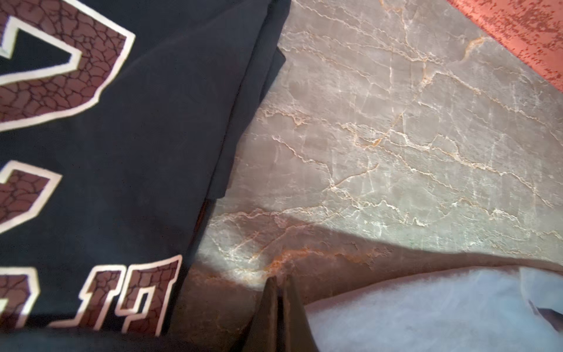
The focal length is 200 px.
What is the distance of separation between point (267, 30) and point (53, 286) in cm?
16.1

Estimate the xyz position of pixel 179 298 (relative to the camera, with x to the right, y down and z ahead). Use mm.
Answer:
(-62, 71, 122)

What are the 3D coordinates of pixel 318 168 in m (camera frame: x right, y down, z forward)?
(0.029, -0.004, 0.151)

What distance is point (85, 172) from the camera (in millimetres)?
97

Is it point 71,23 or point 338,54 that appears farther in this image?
point 338,54

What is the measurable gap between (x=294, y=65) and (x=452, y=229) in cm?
19.3

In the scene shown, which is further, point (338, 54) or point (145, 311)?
point (338, 54)

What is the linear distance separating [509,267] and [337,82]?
0.766ft

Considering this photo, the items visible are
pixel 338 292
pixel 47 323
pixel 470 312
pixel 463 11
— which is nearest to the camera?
pixel 47 323

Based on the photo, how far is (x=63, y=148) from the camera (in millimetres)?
98

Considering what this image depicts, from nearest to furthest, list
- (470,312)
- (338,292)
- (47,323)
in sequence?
(47,323) < (338,292) < (470,312)

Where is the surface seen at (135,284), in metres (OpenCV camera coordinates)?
(-0.068, 0.048, 0.093)

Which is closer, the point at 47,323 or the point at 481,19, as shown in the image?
the point at 47,323

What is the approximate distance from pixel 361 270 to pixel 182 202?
0.14 meters

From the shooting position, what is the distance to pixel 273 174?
0.14 meters

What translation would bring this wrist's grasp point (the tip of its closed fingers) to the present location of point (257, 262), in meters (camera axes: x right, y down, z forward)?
(-0.015, 0.005, 0.041)

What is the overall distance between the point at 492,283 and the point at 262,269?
0.21m

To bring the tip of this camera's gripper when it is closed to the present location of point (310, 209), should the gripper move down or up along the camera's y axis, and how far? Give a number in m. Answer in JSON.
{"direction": "up", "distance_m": 0.027}

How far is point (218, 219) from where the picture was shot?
0.13m

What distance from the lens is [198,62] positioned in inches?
4.14

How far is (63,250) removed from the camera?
8.9 centimetres

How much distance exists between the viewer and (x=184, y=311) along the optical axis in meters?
0.12

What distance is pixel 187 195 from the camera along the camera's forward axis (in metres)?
0.10

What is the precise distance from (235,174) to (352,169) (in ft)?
0.30

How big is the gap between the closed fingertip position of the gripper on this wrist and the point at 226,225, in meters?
0.06

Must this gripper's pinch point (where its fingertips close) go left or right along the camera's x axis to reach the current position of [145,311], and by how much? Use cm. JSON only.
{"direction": "left", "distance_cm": 6.2}

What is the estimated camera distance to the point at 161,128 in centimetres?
10.1
